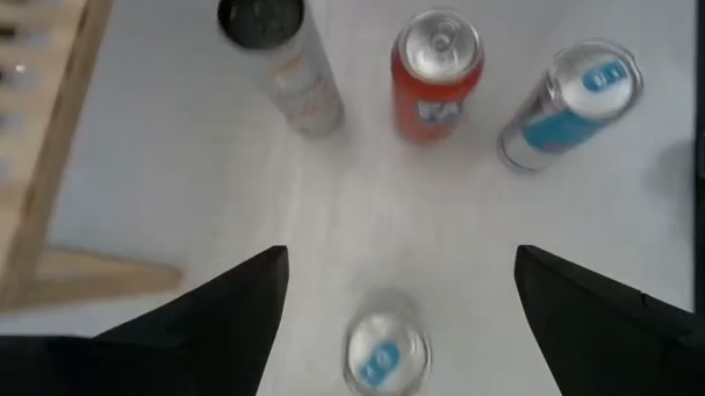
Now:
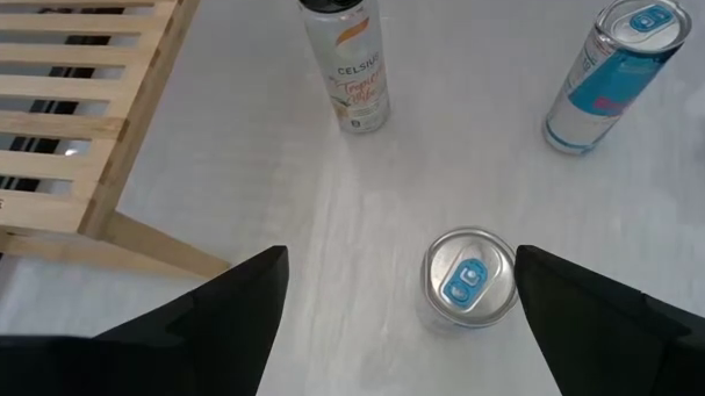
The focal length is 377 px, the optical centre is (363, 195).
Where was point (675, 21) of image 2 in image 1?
[628, 80]
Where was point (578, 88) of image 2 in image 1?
[529, 127]
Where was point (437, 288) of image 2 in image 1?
[353, 365]
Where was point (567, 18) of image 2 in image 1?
[542, 7]
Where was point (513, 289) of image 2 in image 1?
[423, 370]
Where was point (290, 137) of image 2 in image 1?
[238, 136]
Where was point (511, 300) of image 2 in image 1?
[420, 379]
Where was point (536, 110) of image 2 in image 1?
[494, 119]
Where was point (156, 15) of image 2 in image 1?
[53, 48]
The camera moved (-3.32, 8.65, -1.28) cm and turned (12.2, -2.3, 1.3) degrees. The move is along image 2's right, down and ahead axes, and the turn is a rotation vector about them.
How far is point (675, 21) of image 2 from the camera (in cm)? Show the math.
Match in image 1: (628, 80)
Lens distortion: small
With the camera's turn undone = (628, 80) rotated by (-12.2, 2.3, -1.3) degrees = (637, 156)
Shift in y = 156 - 21 = 135 px
Pixels from centre = 156 - 195 = -39 px
Depth = (focal length * move down - pixels from centre * move ahead) / shift = (377 * 8.65 - (-39) * (-1.28)) / 135 = (3261.05 - 49.92) / 135 = 3211.13 / 135 = 23.8 cm
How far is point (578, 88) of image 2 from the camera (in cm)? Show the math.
Match in image 1: (529, 127)
Lens distortion: small
With the camera's turn undone = (529, 127) rotated by (-12.2, 2.3, -1.3) degrees = (544, 204)
Shift in y = 204 - 88 = 116 px
Pixels from centre = 204 - 195 = 9 px
Depth = (focal length * move down - pixels from centre * move ahead) / shift = (377 * 8.65 - 9 * (-1.28)) / 116 = (3261.05 - (-11.52)) / 116 = 3272.57 / 116 = 28.2 cm
